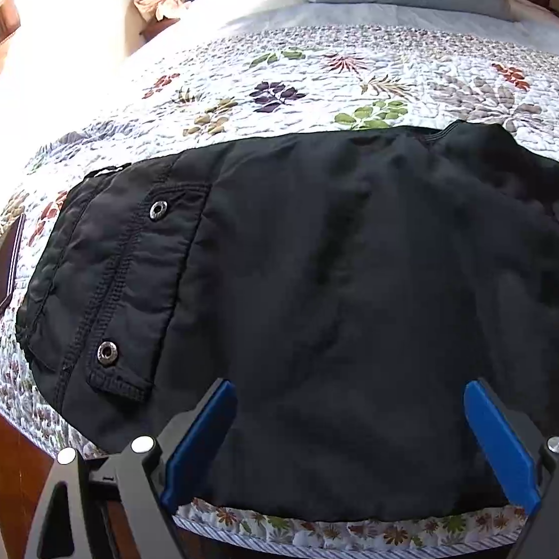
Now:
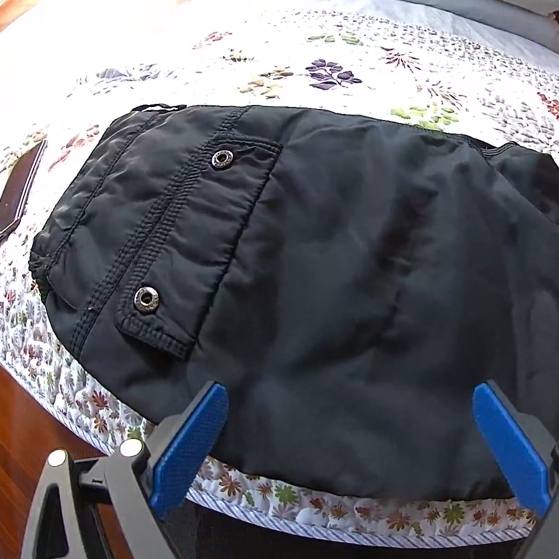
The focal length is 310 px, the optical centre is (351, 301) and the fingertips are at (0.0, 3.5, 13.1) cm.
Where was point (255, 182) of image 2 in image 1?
[189, 225]
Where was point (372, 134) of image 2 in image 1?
[297, 150]
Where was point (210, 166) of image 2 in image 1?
[149, 219]
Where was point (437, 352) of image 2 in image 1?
[392, 360]
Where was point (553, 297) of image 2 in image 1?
[519, 277]
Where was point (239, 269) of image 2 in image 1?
[182, 311]
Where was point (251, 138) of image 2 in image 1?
[182, 184]
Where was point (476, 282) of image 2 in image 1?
[424, 277]
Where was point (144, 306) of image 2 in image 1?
[105, 359]
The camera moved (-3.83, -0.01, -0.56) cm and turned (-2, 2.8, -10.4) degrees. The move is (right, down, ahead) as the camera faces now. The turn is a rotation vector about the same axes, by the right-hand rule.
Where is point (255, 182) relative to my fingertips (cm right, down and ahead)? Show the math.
Match in image 1: (189, 225)
Lens distortion: too large to triangulate
Depth ≈ 15.6 cm
Right of the camera ≈ -5.3 cm
Down from the camera ≈ -6.6 cm
Offset = (right, down, depth) - fingertips = (-5.3, -6.6, 15.6) - (0.0, 3.5, 13.1) = (-5.3, -10.1, 2.5) cm
Between the fingers? no
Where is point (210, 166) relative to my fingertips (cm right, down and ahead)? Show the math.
Match in image 1: (149, 219)
Lens distortion: too large to triangulate
Depth ≈ 15.3 cm
Right of the camera ≈ -8.1 cm
Down from the camera ≈ -7.8 cm
Offset = (right, down, depth) - fingertips = (-8.1, -7.8, 15.3) - (0.0, 3.5, 13.1) = (-8.1, -11.3, 2.2) cm
Between the fingers? no
